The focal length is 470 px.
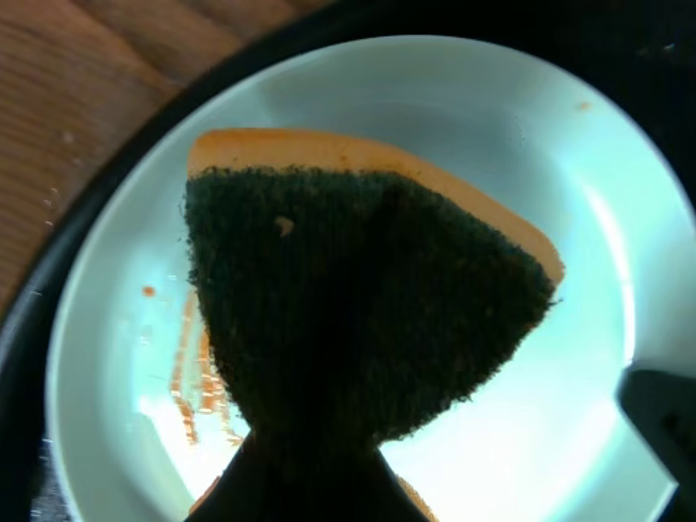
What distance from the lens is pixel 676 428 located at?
0.473ft

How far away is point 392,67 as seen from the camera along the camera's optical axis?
123 mm

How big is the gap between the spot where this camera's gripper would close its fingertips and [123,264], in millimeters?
65

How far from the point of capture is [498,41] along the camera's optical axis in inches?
5.44

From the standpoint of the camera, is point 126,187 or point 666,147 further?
point 666,147

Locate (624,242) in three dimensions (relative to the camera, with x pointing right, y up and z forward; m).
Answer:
(0.080, 0.005, 0.144)

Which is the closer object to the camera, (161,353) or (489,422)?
(161,353)

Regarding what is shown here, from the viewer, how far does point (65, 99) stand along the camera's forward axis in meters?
0.120

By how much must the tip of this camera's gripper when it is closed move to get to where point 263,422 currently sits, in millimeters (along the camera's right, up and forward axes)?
(-3, 11, -29)

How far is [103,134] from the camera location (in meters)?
0.124

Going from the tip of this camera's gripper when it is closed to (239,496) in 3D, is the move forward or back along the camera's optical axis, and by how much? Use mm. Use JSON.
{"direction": "back", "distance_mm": 36}

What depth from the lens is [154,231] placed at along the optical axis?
120 mm

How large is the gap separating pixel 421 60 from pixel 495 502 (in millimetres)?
137

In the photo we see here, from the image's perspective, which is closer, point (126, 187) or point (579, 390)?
point (126, 187)

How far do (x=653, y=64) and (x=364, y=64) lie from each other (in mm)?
93

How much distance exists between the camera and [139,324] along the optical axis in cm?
12.4

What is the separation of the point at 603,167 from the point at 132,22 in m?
0.135

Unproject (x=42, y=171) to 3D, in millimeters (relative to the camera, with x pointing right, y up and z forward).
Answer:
(-84, 24, 121)

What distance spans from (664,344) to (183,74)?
6.33 inches

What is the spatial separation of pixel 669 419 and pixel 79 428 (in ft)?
0.553

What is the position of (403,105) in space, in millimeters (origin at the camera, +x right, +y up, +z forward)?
(15, 43, 131)

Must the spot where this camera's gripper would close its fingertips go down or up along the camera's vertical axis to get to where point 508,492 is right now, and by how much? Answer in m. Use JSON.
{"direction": "down", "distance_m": 0.041}

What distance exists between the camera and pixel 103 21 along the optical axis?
0.119 m

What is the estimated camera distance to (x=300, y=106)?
0.403 ft

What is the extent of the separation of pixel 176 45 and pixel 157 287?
0.217 ft
